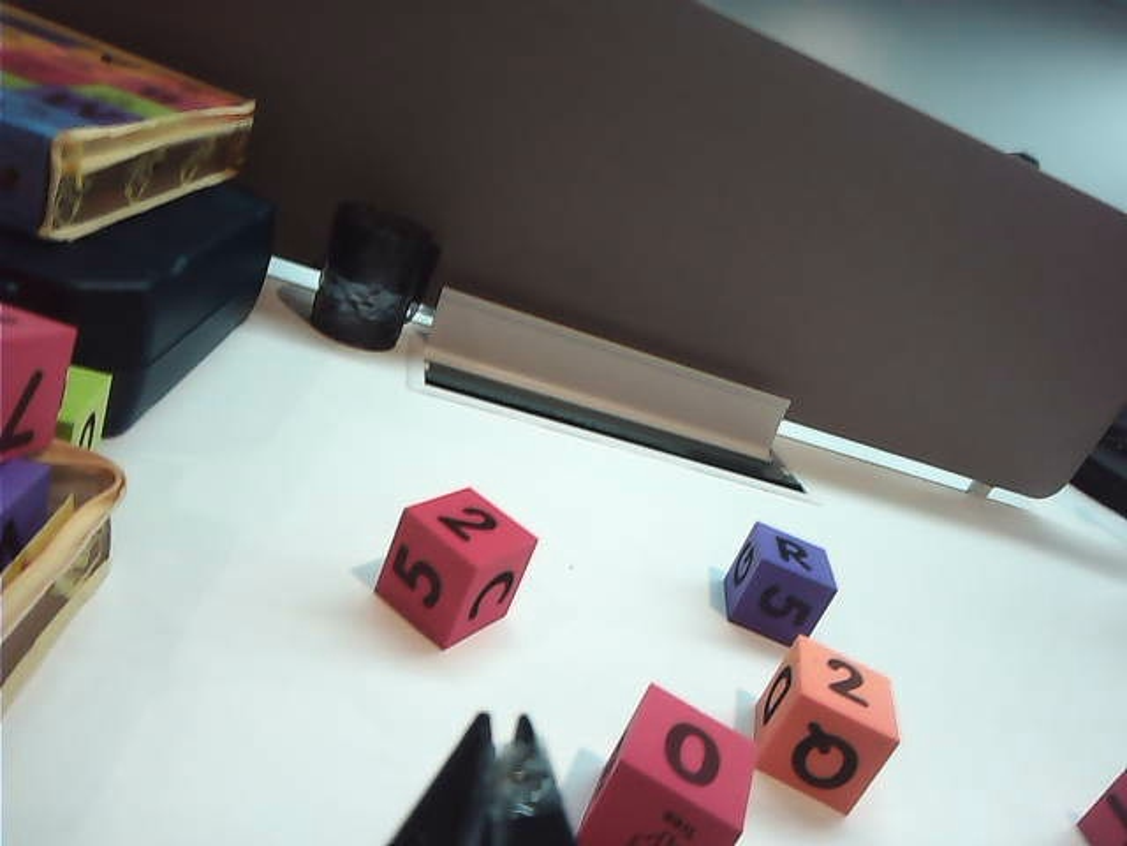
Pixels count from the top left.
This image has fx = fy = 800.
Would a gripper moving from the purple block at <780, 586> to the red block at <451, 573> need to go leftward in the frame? yes
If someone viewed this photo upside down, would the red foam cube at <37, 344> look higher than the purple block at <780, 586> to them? no
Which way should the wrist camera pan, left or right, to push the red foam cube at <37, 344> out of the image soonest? right
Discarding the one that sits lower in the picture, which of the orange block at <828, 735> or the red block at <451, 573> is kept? the red block
